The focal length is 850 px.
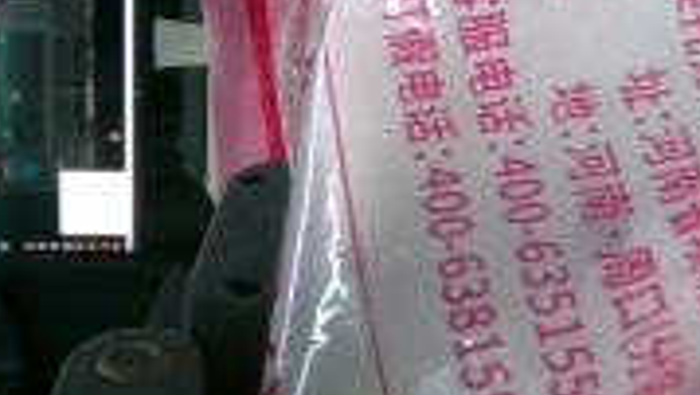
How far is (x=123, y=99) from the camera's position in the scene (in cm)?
180.9

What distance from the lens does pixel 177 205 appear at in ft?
6.029

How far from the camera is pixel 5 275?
1.875m

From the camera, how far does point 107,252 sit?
6.054 ft

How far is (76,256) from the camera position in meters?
1.857

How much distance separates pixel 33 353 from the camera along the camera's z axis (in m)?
1.903

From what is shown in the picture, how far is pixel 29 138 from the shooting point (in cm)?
180.4
